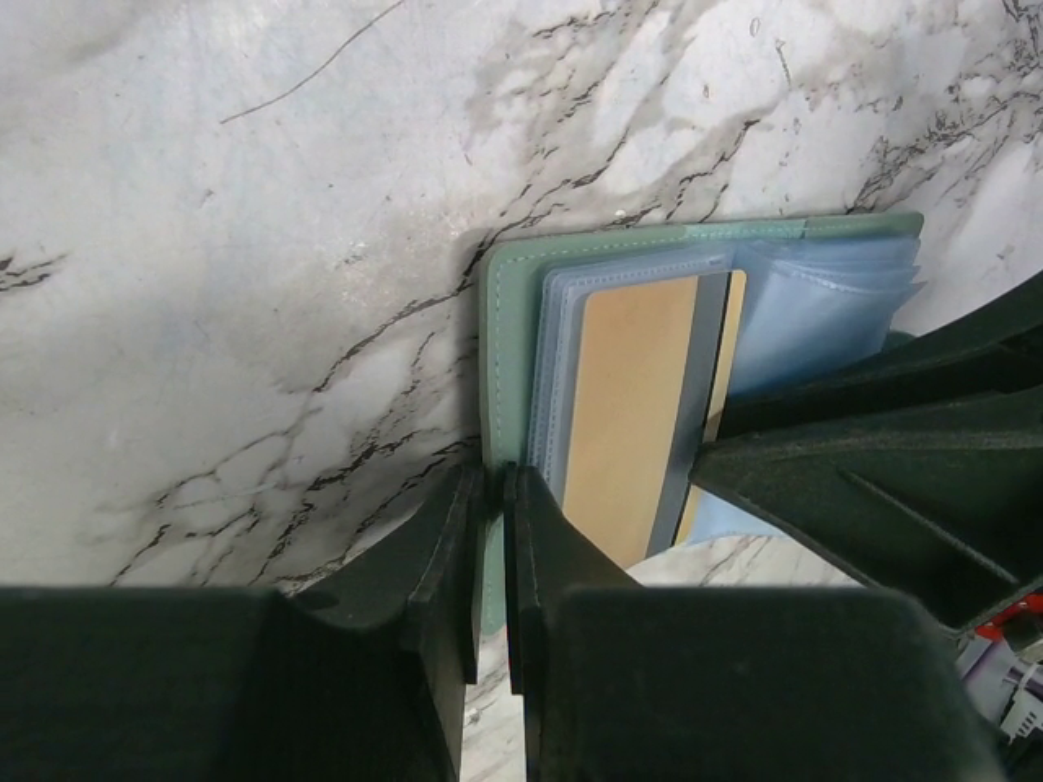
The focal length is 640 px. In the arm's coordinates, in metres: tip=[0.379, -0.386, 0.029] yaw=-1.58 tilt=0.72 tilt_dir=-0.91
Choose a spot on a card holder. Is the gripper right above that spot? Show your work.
Card holder: pixel (506, 325)
Where the gripper would land: (493, 476)
Gap right in the image ≈ 0.005 m
Gap up in the image ≈ 0.036 m
Image right, in the arm's axes = (cos(yaw), sin(yaw)) = (cos(-1.58), sin(-1.58)) = (-0.009, -1.000)
Image up, in the arm's axes = (-sin(yaw), cos(yaw)) = (1.000, -0.009)
Move = gap right × image right + gap up × image up = 0.005 × (-0.009, -1.000) + 0.036 × (1.000, -0.009) = (0.036, -0.005) m
New position = tip + move = (0.379, -0.386) + (0.036, -0.005) = (0.415, -0.391) m
Length of the move = √(0.036² + (-0.005)²) = 0.036 m
Lined up (within 0.02 m)? 0.036 ≥ 0.02, so no
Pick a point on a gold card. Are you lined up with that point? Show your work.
Gold card: pixel (628, 408)
Where the gripper would land: (493, 476)
Gap right in the image ≈ 0.036 m
Gap up in the image ≈ 0.010 m
Image right, in the arm's axes = (cos(yaw), sin(yaw)) = (cos(-1.58), sin(-1.58)) = (-0.009, -1.000)
Image up, in the arm's axes = (-sin(yaw), cos(yaw)) = (1.000, -0.009)
Move = gap right × image right + gap up × image up = 0.036 × (-0.009, -1.000) + 0.010 × (1.000, -0.009) = (0.010, -0.036) m
New position = tip + move = (0.379, -0.386) + (0.010, -0.036) = (0.389, -0.422) m
Length of the move = √(0.010² + (-0.036)²) = 0.037 m
Lined up (within 0.02 m)? 0.037 ≥ 0.02, so no
